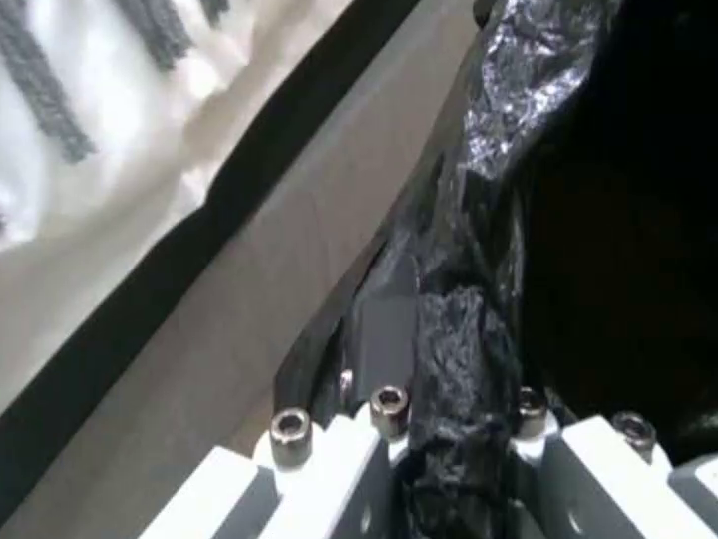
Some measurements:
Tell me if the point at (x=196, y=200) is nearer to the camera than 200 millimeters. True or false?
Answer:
false
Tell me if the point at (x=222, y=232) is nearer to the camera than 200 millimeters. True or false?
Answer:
false
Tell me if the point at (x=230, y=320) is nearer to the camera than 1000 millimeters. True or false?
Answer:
true
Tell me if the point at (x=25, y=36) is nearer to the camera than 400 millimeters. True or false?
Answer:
true
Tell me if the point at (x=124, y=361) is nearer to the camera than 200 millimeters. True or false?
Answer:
false
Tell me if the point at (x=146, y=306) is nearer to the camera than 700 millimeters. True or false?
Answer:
true
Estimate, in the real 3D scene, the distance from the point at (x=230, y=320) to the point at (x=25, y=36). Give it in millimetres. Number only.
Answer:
275
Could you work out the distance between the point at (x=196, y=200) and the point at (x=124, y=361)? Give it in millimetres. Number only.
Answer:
122
